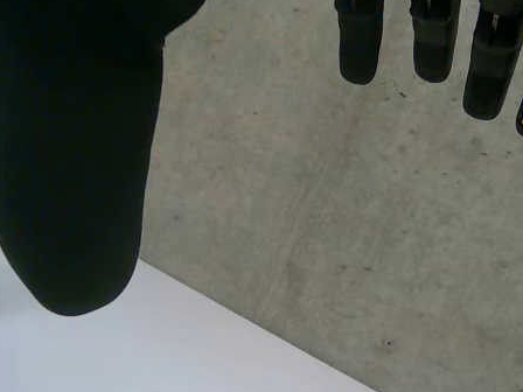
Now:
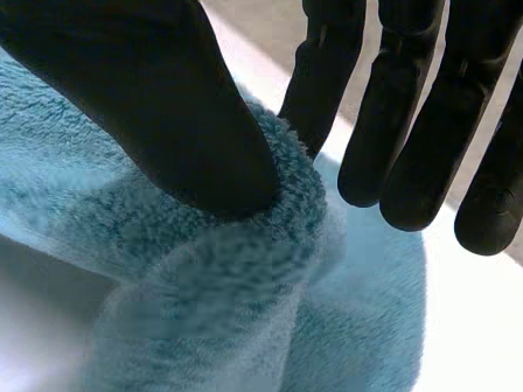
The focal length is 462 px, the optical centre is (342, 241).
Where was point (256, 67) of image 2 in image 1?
[202, 319]
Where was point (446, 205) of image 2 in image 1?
out of view
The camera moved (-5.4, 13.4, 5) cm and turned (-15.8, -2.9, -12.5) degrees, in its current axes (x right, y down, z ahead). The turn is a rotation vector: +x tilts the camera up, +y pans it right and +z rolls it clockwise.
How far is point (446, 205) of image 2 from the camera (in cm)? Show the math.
Same point in image 1: out of view, so can't triangulate
Depth by eye ≈ 67.5 cm
